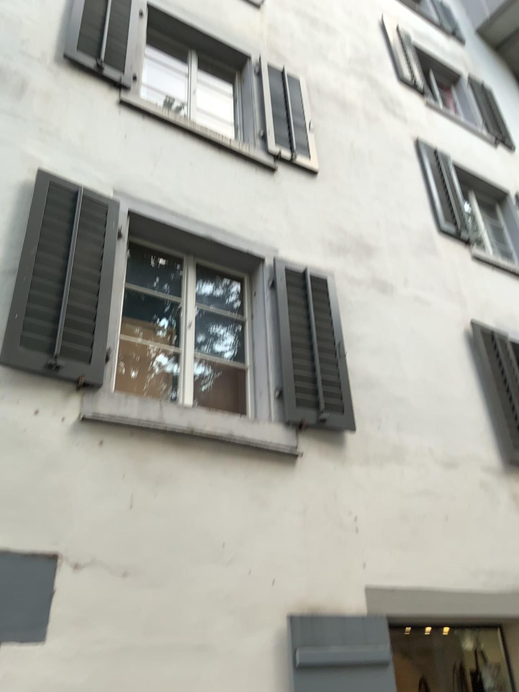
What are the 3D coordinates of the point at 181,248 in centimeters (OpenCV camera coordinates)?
(-58, -70, 424)

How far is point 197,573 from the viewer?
3.04 m

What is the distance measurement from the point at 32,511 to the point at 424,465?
9.17 ft

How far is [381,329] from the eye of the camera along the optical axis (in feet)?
15.8

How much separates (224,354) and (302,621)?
1.82 metres

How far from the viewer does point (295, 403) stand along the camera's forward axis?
3.90m

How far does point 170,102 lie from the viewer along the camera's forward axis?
4754 millimetres

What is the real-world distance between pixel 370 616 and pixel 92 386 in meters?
2.09

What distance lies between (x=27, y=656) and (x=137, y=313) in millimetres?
2391

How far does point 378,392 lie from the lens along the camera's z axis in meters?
4.45

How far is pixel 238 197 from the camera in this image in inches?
184

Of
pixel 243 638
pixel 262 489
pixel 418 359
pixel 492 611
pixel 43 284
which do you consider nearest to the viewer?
pixel 243 638

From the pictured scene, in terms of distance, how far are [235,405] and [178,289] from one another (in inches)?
43.4

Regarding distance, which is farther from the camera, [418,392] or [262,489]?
[418,392]

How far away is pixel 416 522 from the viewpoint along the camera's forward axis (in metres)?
3.99

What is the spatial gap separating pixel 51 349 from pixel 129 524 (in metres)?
1.02

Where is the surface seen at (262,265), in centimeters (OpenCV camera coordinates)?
(1, -61, 442)

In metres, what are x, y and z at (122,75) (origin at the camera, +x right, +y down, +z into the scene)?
(-1.09, -2.10, 4.52)

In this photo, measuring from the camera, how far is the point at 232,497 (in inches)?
132

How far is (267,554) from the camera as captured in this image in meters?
3.29

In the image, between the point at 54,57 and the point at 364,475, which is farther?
the point at 54,57

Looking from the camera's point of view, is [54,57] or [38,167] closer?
[38,167]

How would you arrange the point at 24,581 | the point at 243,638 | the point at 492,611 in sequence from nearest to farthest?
the point at 24,581 < the point at 243,638 < the point at 492,611
